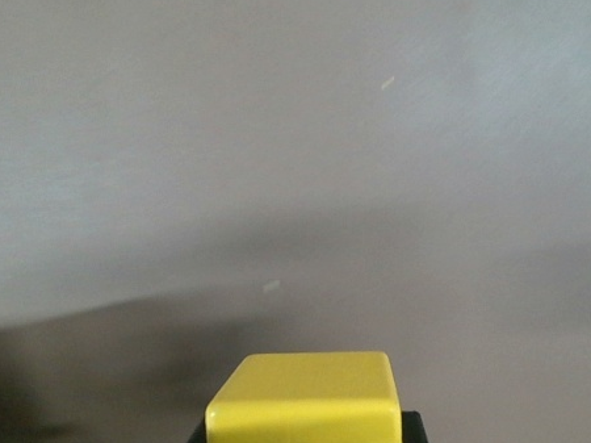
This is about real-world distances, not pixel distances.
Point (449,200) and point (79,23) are 263mm apart.
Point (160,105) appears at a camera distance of 343mm.
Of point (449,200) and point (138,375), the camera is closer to point (449,200).
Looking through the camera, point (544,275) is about 311mm away.
